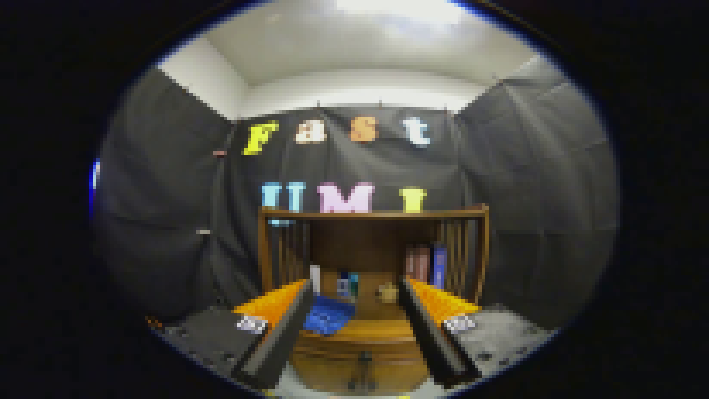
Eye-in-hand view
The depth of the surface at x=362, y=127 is 1150mm.
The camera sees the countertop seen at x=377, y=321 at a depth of 451mm.
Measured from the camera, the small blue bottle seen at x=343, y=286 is 642mm away.
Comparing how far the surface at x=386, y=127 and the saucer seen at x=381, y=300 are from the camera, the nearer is the saucer seen at x=381, y=300.
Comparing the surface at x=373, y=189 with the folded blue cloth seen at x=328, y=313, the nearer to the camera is the folded blue cloth seen at x=328, y=313.
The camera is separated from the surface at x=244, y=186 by 1097mm.
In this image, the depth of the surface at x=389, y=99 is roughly 1249mm.
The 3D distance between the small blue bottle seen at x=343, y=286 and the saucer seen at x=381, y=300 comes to 161mm.
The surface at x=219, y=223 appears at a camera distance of 1028mm.
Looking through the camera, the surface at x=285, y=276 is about 488mm away.
